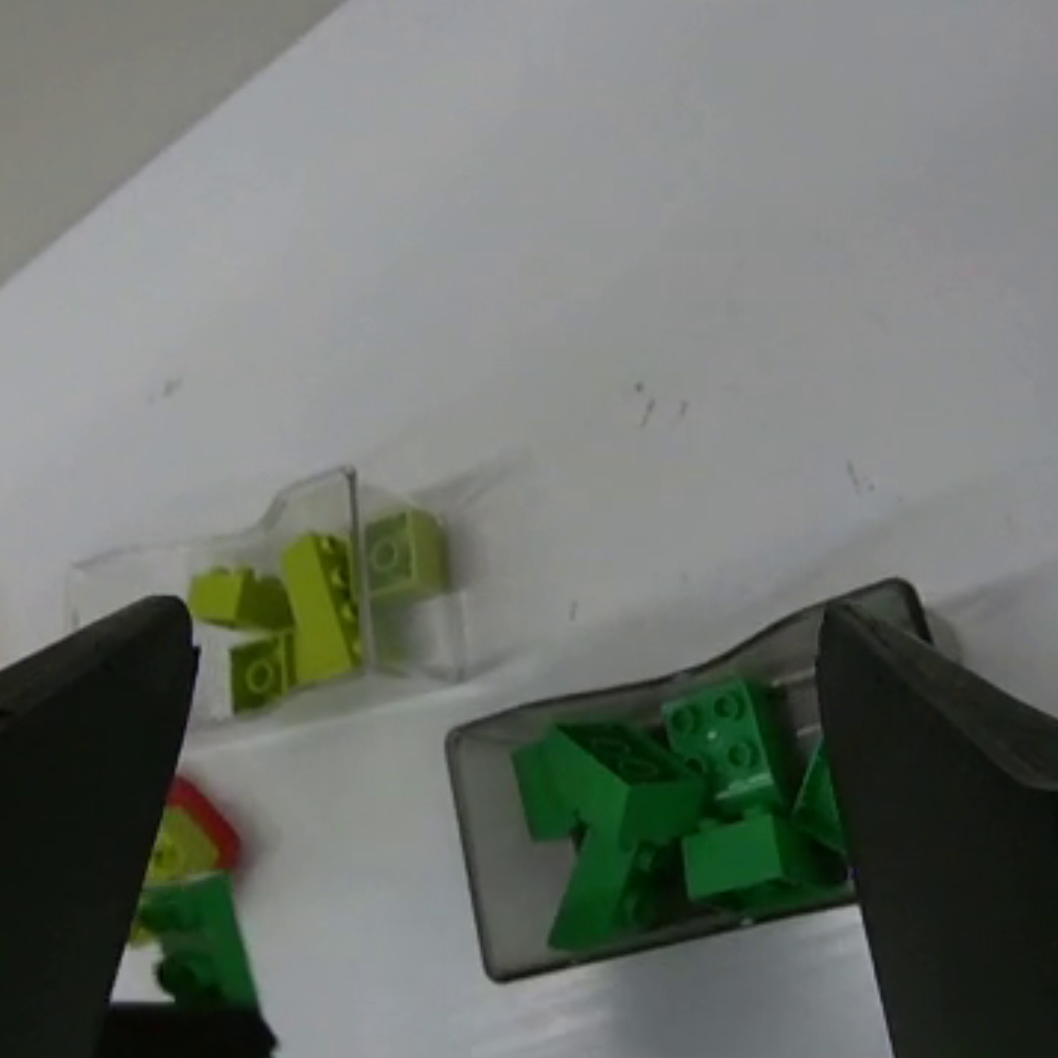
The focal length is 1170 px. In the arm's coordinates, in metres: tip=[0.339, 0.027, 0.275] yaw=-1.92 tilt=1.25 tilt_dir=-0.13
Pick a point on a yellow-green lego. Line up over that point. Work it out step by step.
Yellow-green lego: at (318, 564)
Where the gripper would land: (981, 762)
Offset right in the picture ≈ -0.236 m
Offset up in the picture ≈ 0.082 m
Picture right, in the arm's axes = (cos(yaw), sin(yaw)) = (cos(-1.92), sin(-1.92)) = (-0.342, -0.940)
Picture up, in the arm's axes = (-sin(yaw), cos(yaw)) = (0.940, -0.342)
Move = offset right × picture right + offset up × picture up = -0.236 × (-0.342, -0.940) + 0.082 × (0.940, -0.342) = (0.158, 0.194) m
Target = tip + move = (0.339, 0.027) + (0.158, 0.194) = (0.497, 0.221) m
Distance to move = √(0.158² + 0.194²) = 0.250 m
Lined up before the move (within 0.02 m)? 0.250 ≥ 0.02, so no
